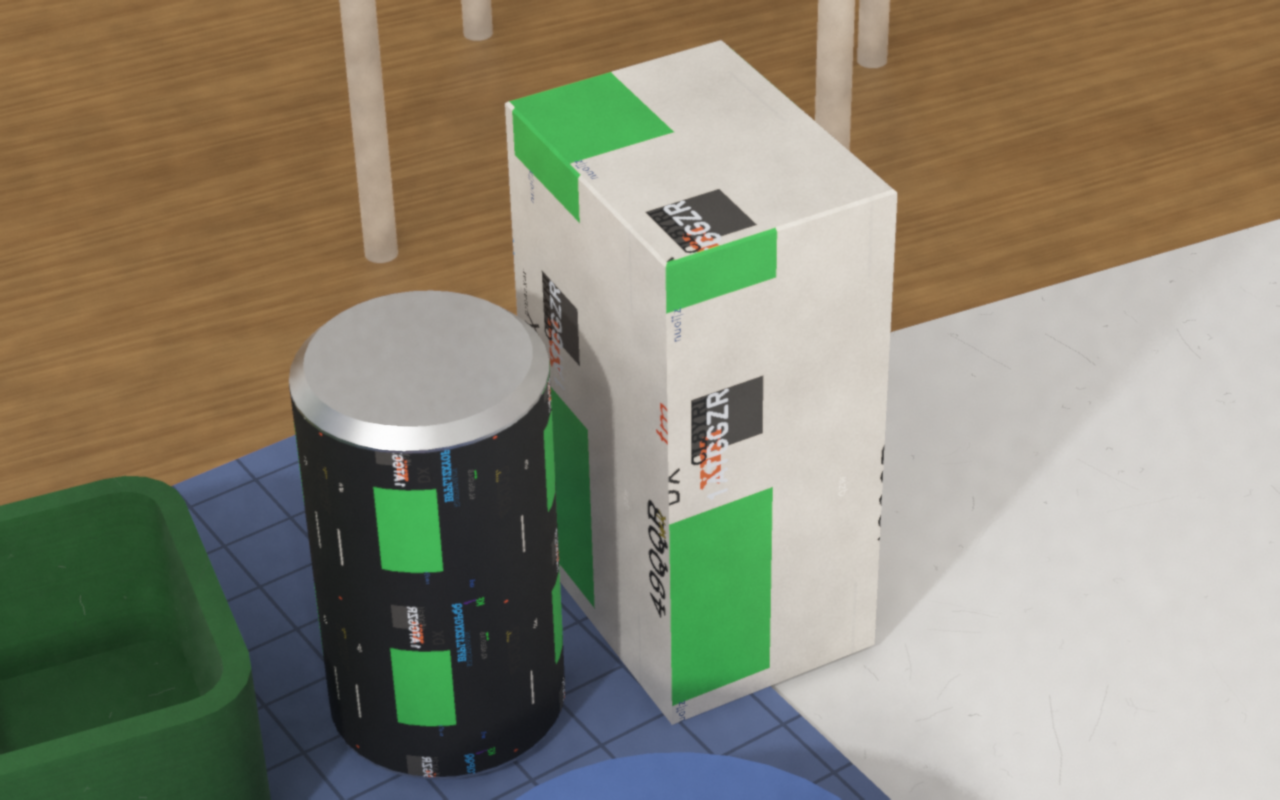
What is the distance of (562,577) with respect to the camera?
2.508 ft

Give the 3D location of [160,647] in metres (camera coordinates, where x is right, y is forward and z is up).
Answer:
(-0.138, 0.745, -0.071)

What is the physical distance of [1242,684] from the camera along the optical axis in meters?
0.732

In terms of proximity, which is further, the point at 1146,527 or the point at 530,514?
the point at 1146,527

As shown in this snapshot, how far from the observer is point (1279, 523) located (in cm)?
78.7

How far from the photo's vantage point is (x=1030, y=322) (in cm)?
87.2

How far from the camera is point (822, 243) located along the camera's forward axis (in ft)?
2.122

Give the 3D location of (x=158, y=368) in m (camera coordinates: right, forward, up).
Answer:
(-0.386, 2.072, 0.025)

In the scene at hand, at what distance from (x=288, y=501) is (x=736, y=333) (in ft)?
0.681

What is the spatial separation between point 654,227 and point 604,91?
67 mm

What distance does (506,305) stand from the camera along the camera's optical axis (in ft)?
6.995

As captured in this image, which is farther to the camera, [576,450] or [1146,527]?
[1146,527]

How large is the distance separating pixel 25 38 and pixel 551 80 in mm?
520

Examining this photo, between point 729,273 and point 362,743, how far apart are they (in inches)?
6.73

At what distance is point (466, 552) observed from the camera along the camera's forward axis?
653 mm

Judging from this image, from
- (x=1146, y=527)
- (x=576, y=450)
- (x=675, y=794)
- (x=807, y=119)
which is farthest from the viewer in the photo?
(x=1146, y=527)

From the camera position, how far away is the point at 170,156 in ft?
7.628
